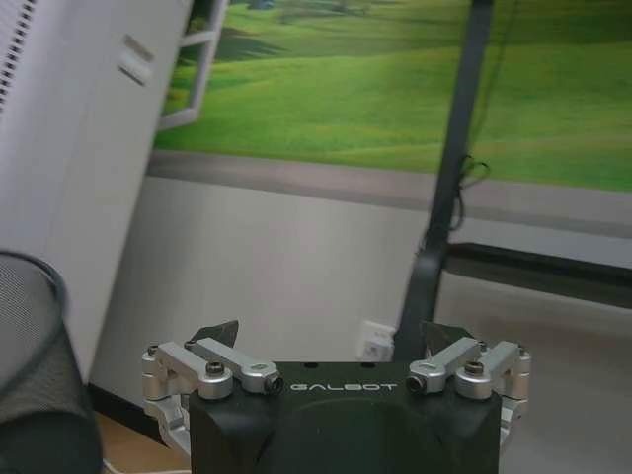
1. Depth reading at pixel [139, 108]?
About 784 millimeters
2. Need to know the nearer one: pixel [201, 165] or pixel [526, 46].
Pixel [526, 46]
3. Ranking pixel [409, 343] and pixel [546, 427] by distance from the camera, which comes out farther?
Pixel [546, 427]
